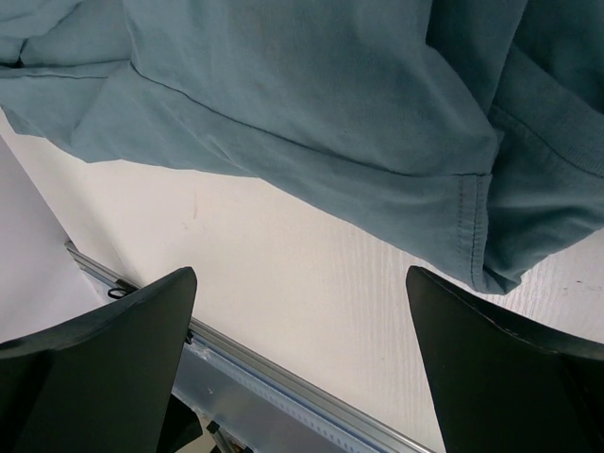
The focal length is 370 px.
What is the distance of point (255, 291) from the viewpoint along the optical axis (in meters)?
0.390

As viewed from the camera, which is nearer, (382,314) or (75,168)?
(382,314)

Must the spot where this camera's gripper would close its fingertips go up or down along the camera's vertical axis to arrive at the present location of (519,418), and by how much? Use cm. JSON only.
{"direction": "down", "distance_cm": 2.0}

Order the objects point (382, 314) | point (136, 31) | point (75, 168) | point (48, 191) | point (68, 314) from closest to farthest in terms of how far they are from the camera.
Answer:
point (136, 31) < point (382, 314) < point (75, 168) < point (48, 191) < point (68, 314)

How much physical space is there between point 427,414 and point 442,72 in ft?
1.014

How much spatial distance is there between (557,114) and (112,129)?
1.076ft

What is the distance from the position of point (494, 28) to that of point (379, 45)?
0.040m

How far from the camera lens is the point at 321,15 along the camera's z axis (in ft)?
0.503

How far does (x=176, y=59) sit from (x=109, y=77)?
0.340 feet

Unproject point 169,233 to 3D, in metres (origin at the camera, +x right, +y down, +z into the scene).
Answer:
(-0.158, 0.002, 0.435)

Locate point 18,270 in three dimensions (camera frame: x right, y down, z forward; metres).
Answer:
(-0.586, 0.080, 0.750)

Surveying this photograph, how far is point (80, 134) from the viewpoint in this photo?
0.361m

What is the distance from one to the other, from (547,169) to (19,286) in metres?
0.934

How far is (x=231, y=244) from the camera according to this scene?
363mm

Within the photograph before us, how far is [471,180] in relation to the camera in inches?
5.65

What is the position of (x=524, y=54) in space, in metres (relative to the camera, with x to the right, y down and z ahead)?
(0.080, -0.064, 0.132)

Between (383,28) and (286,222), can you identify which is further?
(286,222)

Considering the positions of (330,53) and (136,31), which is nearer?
(330,53)

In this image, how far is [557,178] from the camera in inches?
5.57

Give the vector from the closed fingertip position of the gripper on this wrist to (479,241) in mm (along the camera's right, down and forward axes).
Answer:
(75, -14, 4)

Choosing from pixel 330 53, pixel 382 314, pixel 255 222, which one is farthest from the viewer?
pixel 255 222

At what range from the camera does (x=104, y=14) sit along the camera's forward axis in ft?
0.860

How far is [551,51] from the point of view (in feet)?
0.423

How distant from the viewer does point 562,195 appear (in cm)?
14.4

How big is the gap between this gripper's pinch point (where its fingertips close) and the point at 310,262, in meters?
0.154

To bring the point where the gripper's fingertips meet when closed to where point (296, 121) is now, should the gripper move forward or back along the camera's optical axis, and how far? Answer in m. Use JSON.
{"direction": "forward", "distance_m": 0.032}

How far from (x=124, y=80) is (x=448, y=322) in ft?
0.882
